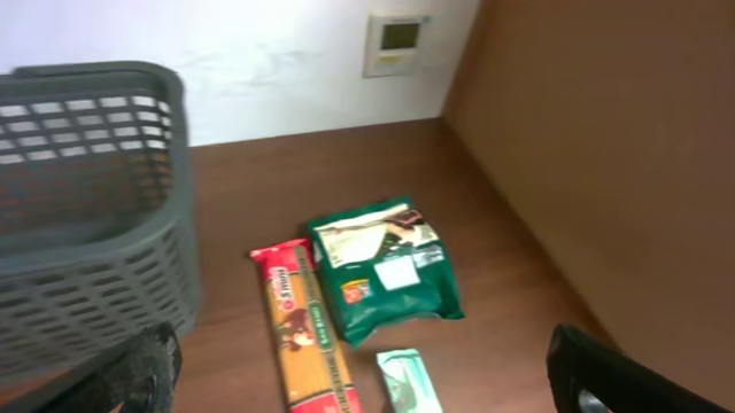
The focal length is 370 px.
(1) What is the true 3D distance from the point at x=218, y=273 to the point at x=324, y=203, in cm?
Solution: 22.9 centimeters
(2) If I'm looking through this camera, how far away is the point at x=218, y=273, in cm?
Solution: 59.5 centimeters
(3) depth of the point at x=33, y=266
Give it in cm.
Solution: 27.3 centimeters
(4) Looking at this photo, what's the depth of the point at x=18, y=30, in cm?
Solution: 54.4 centimeters
(5) Work out how far the point at x=324, y=203 is from the camera's viewpoint. Give it in cm.
Solution: 71.8 centimeters
(6) Tell me if the point at x=515, y=344 is beyond 40 centimeters from the camera. Reply YES or NO.
Solution: YES
(7) What's the camera depth reading for the point at x=180, y=62, in cm?
Solution: 65.1 centimeters
